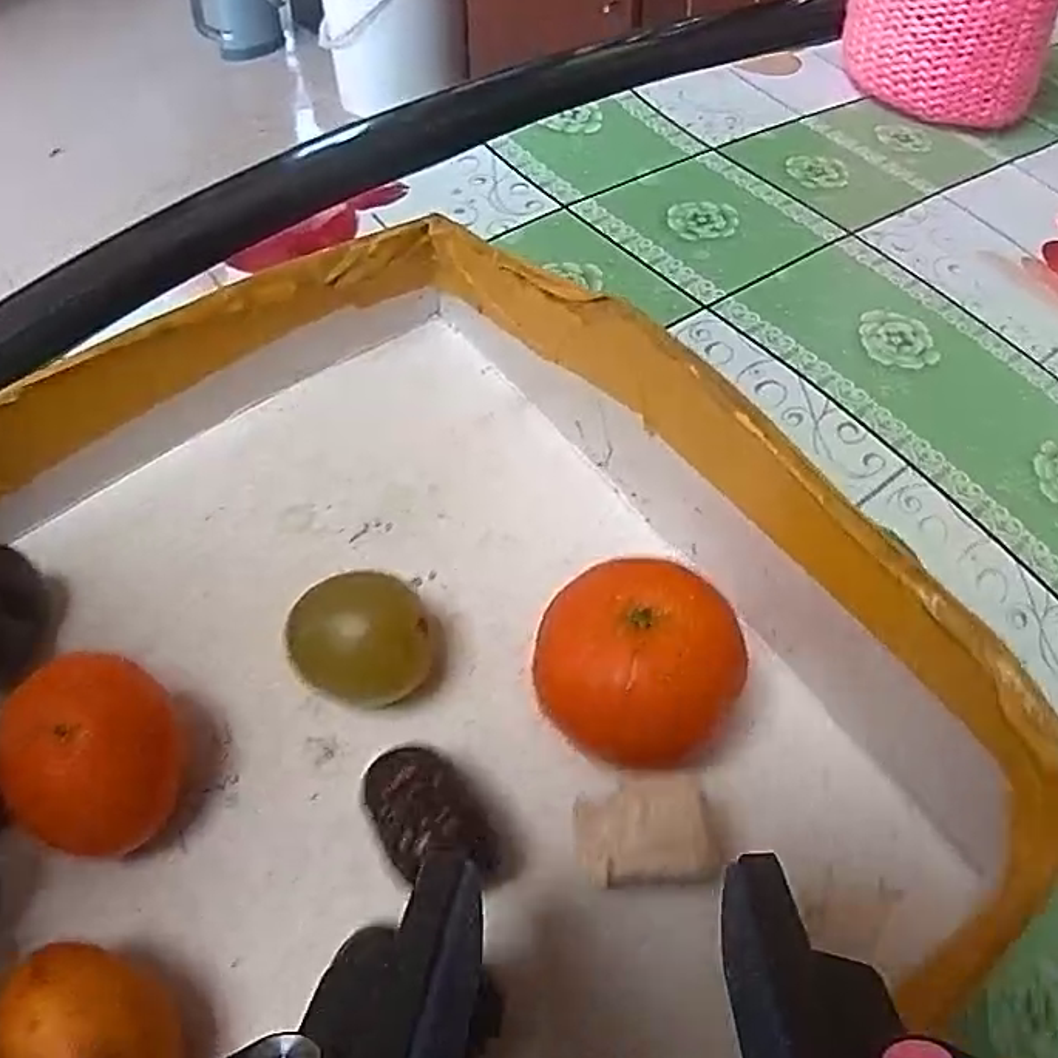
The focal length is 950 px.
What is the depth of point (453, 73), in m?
1.576
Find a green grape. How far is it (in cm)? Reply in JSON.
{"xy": [365, 640], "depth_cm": 15.5}
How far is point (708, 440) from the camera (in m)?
0.158
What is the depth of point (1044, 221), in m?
0.262
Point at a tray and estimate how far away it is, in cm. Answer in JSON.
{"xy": [433, 410], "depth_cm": 20.4}
